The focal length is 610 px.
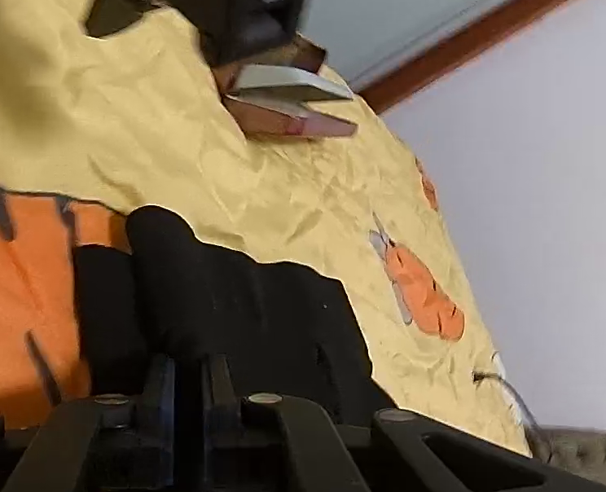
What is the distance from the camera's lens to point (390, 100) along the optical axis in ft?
4.292

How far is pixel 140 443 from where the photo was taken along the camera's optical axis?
9.4 cm

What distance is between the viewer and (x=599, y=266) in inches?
43.30

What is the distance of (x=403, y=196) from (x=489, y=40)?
656 millimetres

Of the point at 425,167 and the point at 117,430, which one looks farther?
the point at 425,167

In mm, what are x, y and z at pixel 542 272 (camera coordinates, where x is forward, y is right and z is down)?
(1154, 485, 54)

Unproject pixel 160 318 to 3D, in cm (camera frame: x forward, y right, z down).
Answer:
(15.4, -3.7, 1.9)

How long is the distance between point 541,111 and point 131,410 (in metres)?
1.251

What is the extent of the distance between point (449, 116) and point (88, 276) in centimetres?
122.3

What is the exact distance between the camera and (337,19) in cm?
103.9

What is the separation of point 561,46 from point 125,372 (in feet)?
4.199

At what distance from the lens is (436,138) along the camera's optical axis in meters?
1.289

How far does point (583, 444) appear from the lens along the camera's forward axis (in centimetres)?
104.2

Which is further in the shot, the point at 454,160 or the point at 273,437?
the point at 454,160

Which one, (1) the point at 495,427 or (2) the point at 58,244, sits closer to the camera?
(2) the point at 58,244

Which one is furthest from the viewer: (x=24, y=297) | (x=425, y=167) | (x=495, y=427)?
(x=425, y=167)

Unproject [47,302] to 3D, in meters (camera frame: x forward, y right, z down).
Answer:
(0.144, -0.065, 0.015)

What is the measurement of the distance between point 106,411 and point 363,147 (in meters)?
0.629

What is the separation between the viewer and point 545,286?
45.18 inches

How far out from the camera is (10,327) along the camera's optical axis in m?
0.127

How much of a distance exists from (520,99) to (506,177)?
171mm

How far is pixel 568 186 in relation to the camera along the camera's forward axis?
1144 millimetres

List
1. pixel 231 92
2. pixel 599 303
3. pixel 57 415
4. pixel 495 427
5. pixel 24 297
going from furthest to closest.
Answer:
1. pixel 599 303
2. pixel 495 427
3. pixel 231 92
4. pixel 24 297
5. pixel 57 415
